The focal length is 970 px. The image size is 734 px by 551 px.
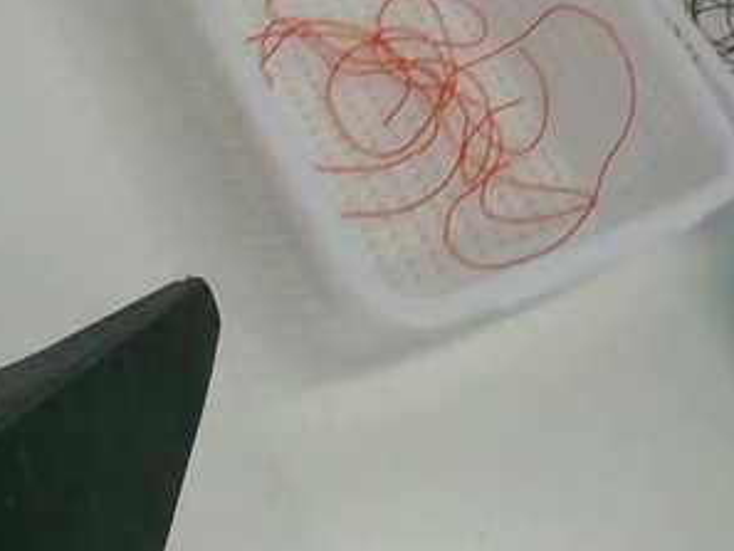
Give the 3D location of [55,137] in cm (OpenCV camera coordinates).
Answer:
(-16.7, -7.4, 53.0)

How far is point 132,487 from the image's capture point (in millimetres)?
123

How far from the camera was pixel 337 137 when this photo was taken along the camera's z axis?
58.1 centimetres

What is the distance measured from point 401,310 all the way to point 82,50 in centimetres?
26.2

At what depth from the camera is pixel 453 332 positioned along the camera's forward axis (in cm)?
54.9

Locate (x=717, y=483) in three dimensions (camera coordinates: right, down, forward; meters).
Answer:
(0.204, 0.124, 0.559)

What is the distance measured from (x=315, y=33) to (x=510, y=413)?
26.6 cm

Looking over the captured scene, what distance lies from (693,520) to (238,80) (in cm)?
35.0

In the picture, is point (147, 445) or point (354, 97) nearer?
point (147, 445)

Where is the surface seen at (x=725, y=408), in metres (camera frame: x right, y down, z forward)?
(0.219, 0.085, 0.584)

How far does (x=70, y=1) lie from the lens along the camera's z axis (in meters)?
0.570

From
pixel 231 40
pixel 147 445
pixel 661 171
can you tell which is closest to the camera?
pixel 147 445

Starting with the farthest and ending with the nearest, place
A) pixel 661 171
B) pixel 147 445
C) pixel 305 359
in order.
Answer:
1. pixel 661 171
2. pixel 305 359
3. pixel 147 445

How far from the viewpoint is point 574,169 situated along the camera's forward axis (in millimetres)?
623

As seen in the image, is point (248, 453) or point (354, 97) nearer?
point (248, 453)

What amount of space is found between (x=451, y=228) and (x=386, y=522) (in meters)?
0.177

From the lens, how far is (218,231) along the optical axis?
53.4cm

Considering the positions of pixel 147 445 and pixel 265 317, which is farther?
pixel 265 317

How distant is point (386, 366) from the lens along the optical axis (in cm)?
52.8

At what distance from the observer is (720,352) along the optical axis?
23.72 inches

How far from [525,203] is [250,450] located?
0.761ft

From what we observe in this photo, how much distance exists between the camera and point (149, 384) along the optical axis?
128 mm

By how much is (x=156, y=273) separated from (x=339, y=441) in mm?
128
